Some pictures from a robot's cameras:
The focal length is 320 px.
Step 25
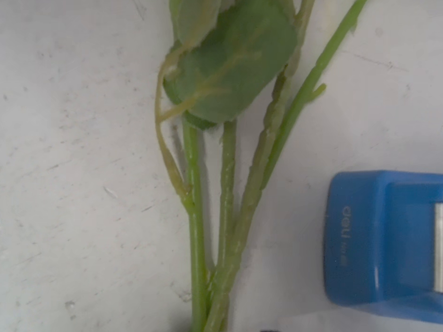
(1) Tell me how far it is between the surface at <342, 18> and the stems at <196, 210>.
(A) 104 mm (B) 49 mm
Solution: (A) 104 mm
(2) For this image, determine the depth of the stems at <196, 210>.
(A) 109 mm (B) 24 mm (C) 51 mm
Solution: (A) 109 mm
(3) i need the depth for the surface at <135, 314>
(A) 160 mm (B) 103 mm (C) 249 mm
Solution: (B) 103 mm
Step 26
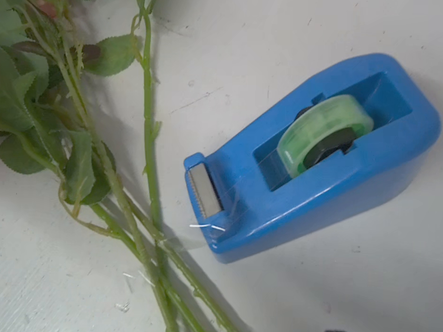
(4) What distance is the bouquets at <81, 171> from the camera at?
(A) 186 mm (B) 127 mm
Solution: (A) 186 mm
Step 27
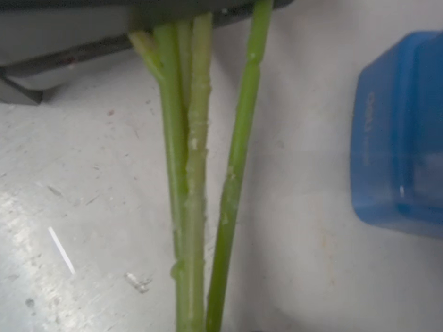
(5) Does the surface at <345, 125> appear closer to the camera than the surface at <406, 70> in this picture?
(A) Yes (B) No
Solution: (B) No
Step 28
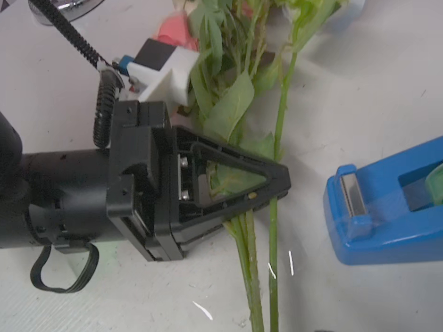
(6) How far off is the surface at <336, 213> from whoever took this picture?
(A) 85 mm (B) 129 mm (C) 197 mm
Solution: (C) 197 mm
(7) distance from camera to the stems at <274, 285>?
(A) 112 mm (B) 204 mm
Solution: (B) 204 mm
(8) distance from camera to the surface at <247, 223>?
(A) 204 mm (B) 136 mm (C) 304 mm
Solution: (A) 204 mm
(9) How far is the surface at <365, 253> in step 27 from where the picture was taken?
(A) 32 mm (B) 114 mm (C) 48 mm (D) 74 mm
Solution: (B) 114 mm
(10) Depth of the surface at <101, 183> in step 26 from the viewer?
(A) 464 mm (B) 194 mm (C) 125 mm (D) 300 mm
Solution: (B) 194 mm
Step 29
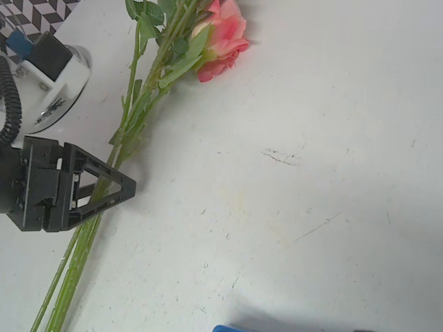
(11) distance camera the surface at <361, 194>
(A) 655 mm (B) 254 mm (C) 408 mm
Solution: (B) 254 mm
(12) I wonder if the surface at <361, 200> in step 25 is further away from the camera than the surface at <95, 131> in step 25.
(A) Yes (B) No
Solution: (A) Yes
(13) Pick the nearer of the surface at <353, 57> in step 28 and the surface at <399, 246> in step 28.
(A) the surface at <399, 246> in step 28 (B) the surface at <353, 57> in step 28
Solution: (A) the surface at <399, 246> in step 28
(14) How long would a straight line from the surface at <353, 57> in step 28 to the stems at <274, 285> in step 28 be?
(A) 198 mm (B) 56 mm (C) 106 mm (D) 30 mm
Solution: (A) 198 mm
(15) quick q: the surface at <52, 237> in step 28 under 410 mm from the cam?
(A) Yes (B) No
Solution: (A) Yes
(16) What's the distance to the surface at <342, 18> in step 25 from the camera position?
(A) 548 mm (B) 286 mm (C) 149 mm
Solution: (C) 149 mm
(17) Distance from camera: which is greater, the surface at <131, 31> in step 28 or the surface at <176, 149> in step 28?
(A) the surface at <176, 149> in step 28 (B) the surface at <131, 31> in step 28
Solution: (B) the surface at <131, 31> in step 28
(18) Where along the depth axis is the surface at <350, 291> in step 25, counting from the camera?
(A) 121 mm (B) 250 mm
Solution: (A) 121 mm
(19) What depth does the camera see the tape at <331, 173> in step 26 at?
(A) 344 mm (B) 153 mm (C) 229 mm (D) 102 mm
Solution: (B) 153 mm
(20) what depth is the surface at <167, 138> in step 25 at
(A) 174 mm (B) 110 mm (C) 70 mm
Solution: (B) 110 mm
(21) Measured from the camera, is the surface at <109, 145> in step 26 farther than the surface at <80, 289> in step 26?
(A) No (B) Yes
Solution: (B) Yes
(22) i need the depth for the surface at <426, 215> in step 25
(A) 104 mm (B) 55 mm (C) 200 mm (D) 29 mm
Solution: (A) 104 mm
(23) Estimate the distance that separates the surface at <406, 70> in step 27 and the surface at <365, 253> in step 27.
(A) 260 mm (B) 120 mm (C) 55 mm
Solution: (C) 55 mm
